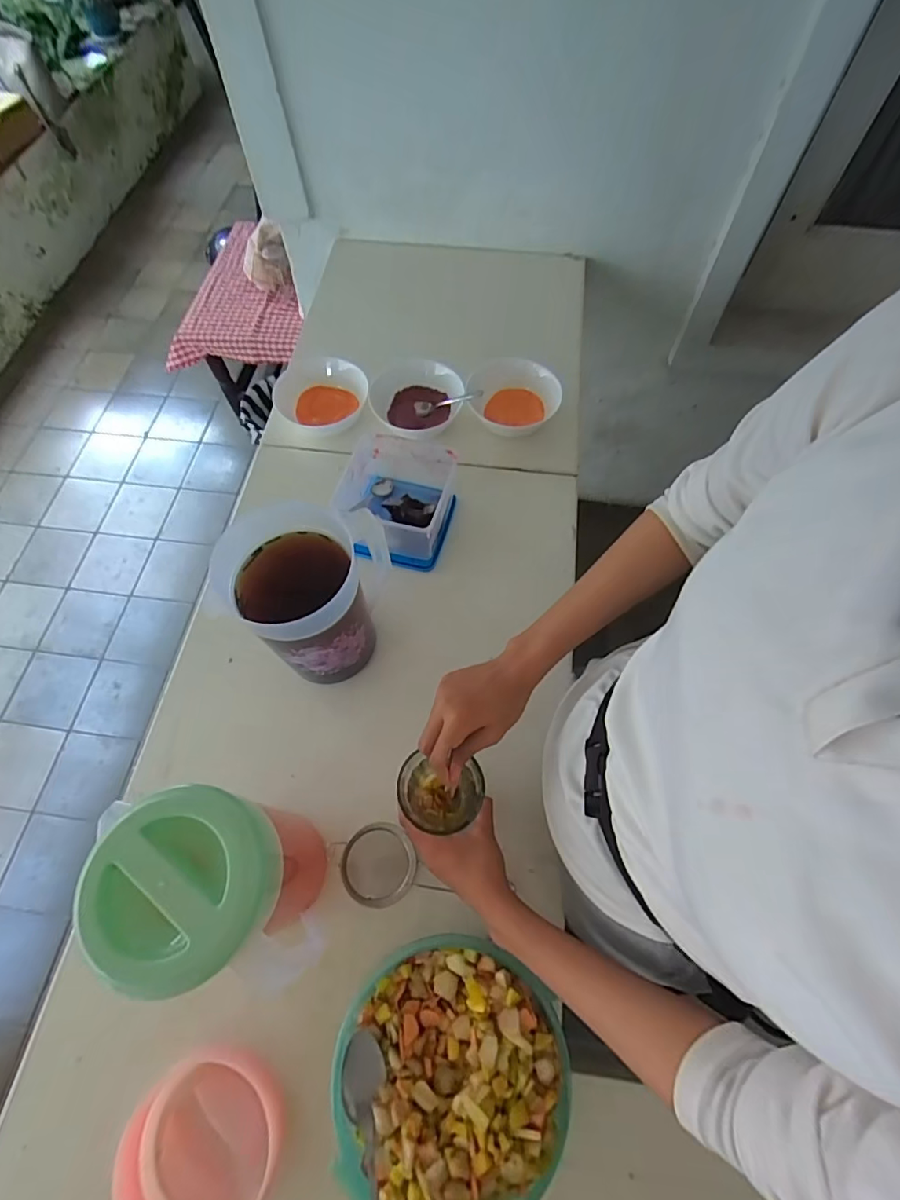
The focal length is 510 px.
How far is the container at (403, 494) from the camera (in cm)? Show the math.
Opposite edges: (434, 446), (394, 565)
True span ≈ 17.5 cm
Span in pixels = √((434 − 394)² + (565 − 446)²) = 126 px
Distance = focal length × true span / span in pixels = 510 × 17.5 / 126 = 70.8 cm
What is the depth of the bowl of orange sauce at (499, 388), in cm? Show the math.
Opposite edges: (467, 391), (562, 391)
True span ≈ 15.1 cm
Span in pixels = 562 − 467 = 95 px
Distance = focal length × true span / span in pixels = 510 × 15.1 / 95 = 81.1 cm
